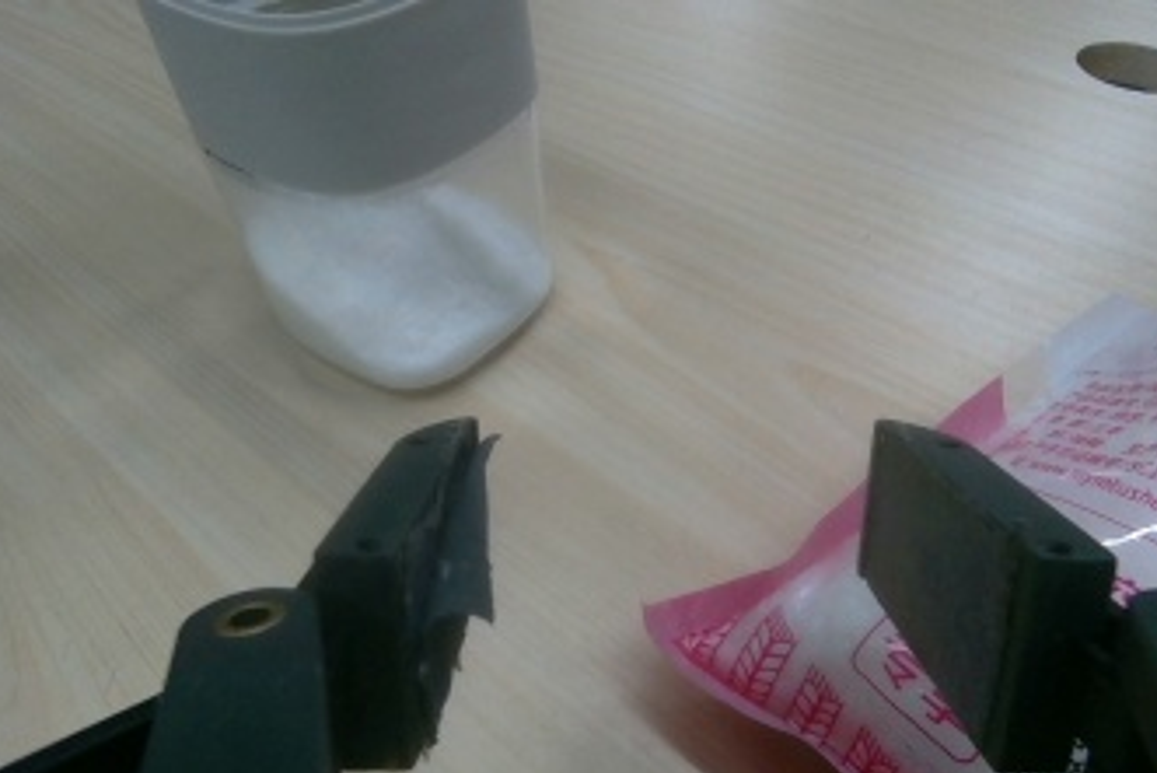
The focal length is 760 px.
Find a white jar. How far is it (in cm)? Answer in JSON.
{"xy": [354, 99], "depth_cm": 14.7}
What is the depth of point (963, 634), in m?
0.078
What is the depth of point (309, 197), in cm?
16.7
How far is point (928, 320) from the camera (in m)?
0.232
